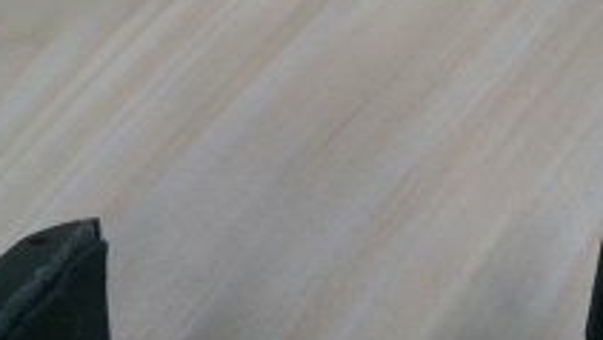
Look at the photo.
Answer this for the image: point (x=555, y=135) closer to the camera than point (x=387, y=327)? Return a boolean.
false
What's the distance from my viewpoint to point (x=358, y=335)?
~12.2cm
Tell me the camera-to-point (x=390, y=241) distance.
~13.1cm
